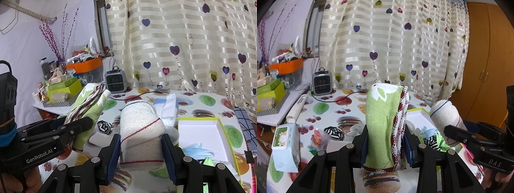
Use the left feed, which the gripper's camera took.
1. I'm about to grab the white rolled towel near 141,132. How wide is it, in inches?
1.6
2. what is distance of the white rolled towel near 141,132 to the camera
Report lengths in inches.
4.2
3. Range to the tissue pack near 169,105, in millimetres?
347
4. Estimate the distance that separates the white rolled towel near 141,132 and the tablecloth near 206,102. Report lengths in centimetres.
49.0
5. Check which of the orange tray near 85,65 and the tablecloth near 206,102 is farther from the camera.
orange tray
